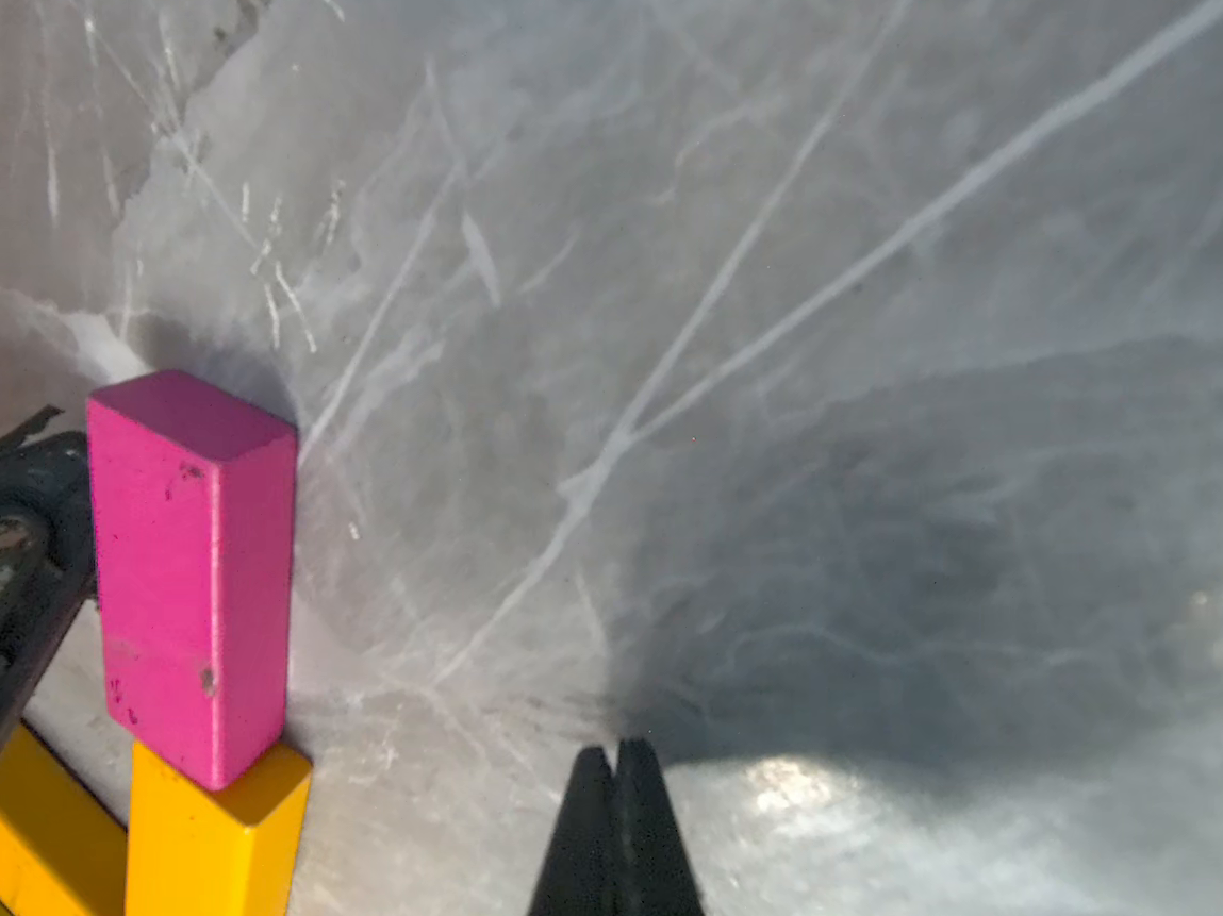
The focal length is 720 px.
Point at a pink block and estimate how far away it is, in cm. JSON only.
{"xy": [189, 456], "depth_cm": 10.4}
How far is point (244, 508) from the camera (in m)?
0.108
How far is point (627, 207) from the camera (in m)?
0.082
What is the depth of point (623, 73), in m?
0.079
